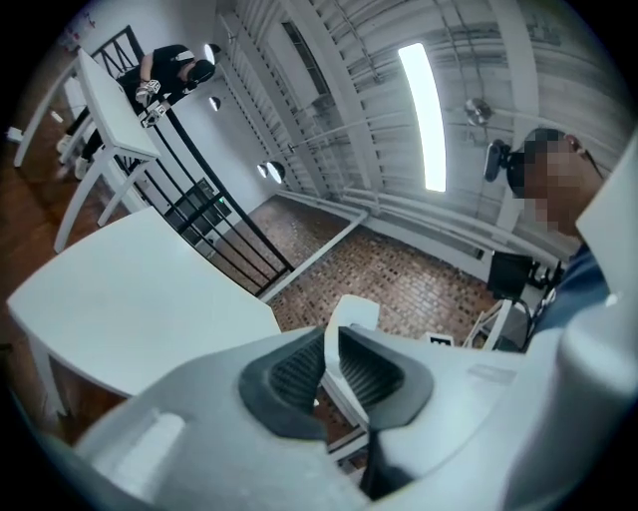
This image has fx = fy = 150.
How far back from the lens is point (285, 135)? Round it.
about 3.2 m

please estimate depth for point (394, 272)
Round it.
about 1.6 m

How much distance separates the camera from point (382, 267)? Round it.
about 1.7 m

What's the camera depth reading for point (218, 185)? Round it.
about 1.3 m

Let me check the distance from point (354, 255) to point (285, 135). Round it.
about 3.5 m

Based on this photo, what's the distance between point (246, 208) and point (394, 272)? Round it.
about 5.5 m

